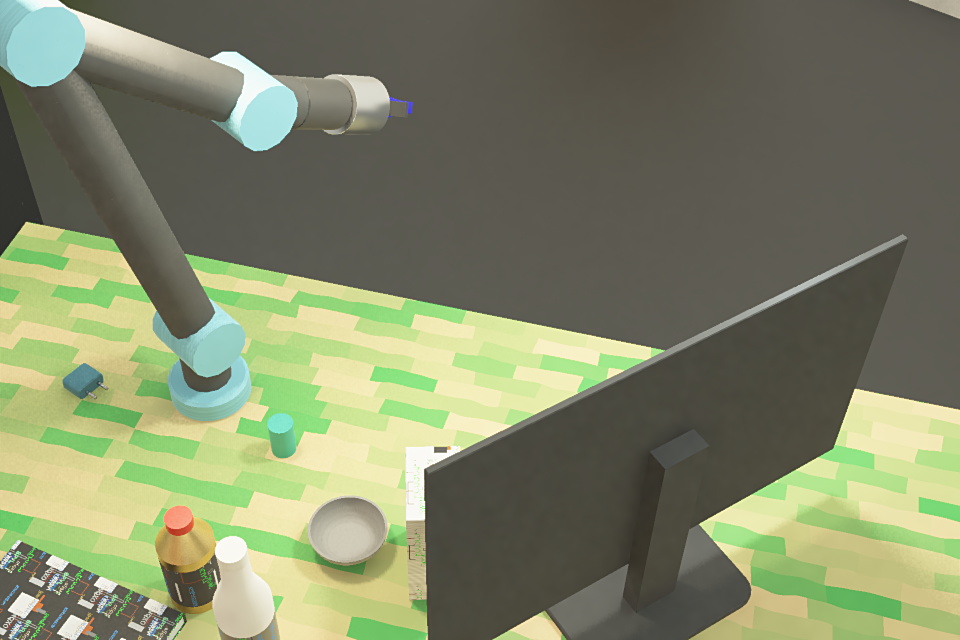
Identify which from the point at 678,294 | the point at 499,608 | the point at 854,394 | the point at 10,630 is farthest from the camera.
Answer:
the point at 678,294

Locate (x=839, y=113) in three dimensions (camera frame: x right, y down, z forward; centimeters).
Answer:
(87.9, -50.5, 313.4)

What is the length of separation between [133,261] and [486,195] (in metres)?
1.557

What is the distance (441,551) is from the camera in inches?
45.74

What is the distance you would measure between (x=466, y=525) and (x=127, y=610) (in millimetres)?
484

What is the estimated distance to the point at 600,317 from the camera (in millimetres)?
2650

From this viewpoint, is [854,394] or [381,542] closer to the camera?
[381,542]

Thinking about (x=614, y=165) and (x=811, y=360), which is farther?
(x=614, y=165)

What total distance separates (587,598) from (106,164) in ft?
2.314

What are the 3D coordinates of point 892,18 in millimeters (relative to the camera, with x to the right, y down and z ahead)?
(1101, -805, 3420)

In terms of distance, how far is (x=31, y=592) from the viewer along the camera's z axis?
1.437 metres

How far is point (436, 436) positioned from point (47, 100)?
25.61 inches

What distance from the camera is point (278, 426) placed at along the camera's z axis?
156.3cm

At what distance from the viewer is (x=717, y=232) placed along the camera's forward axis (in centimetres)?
283.3

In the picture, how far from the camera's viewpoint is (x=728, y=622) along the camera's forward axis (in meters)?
1.447

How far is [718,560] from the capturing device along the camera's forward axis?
4.892 feet

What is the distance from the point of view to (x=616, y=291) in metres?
2.703
